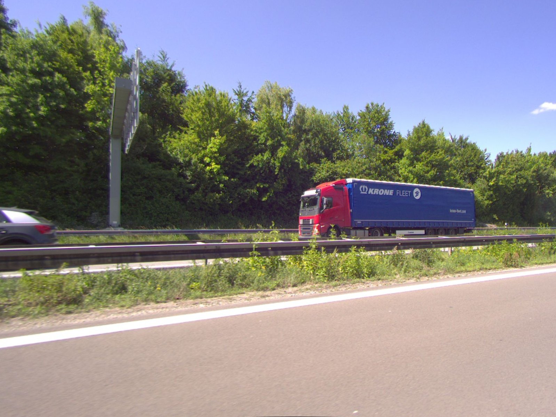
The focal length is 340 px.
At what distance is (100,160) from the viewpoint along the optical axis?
25940mm

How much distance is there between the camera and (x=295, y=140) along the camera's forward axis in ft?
130

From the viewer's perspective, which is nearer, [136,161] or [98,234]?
[98,234]

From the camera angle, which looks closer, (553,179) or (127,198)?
(127,198)

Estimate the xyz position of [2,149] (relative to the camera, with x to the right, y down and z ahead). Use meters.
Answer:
(-21.52, -4.45, 28.13)

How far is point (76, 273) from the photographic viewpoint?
23.2ft

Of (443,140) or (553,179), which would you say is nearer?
(443,140)

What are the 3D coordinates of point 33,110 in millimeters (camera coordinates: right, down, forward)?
(-15228, -5884, 22335)

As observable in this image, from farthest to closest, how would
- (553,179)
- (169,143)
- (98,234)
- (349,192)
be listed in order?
(553,179)
(169,143)
(349,192)
(98,234)

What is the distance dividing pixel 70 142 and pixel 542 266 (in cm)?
3043

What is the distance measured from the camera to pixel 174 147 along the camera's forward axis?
31171 millimetres

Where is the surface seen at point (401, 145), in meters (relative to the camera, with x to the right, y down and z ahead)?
(15.90, -7.75, 43.26)

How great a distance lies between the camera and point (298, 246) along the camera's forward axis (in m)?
7.93

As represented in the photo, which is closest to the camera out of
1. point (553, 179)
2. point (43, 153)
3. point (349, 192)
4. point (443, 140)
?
point (349, 192)

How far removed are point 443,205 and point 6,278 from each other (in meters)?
27.7

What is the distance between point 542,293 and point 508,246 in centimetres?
608

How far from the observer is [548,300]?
18.5ft

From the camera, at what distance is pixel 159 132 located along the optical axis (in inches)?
1342

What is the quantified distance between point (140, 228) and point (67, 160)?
18.5 m

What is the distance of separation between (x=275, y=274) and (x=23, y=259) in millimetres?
4300

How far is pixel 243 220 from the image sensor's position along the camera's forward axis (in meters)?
30.9

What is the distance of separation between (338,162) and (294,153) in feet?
18.9

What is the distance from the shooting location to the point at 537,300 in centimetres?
567
